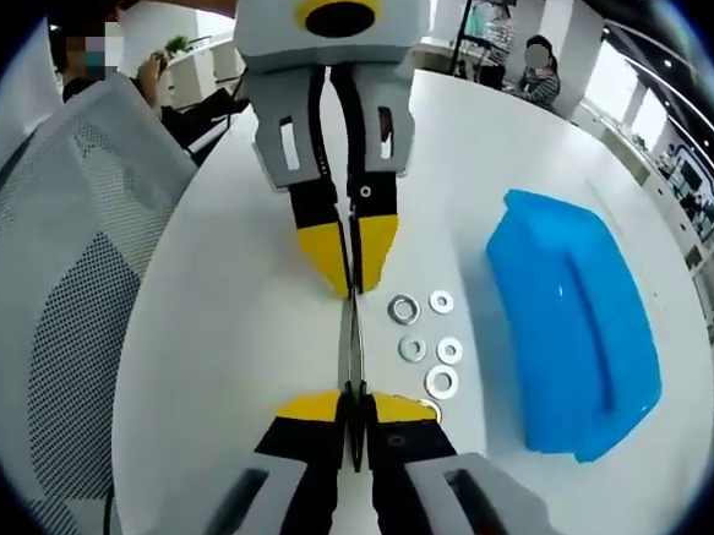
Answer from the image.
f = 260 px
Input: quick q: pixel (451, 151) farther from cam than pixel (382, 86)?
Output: Yes.
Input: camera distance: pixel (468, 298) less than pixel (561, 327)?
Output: No.
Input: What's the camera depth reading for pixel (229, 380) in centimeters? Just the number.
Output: 11.7
